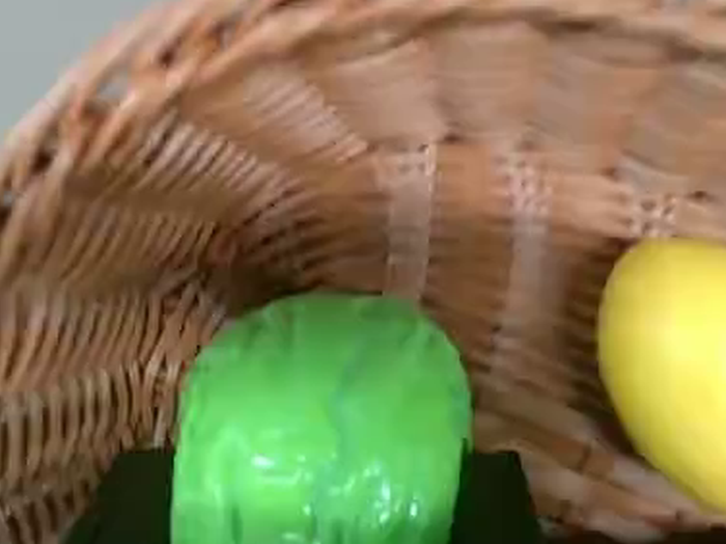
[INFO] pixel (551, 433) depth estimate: 20.1 cm.
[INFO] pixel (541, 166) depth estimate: 19.2 cm.
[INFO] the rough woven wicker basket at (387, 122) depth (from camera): 17.7 cm.
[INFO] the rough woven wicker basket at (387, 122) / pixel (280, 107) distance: 3.0 cm.
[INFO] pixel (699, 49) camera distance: 14.0 cm.
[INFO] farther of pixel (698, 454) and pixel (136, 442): Pixel (136, 442).
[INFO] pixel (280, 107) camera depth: 15.9 cm.
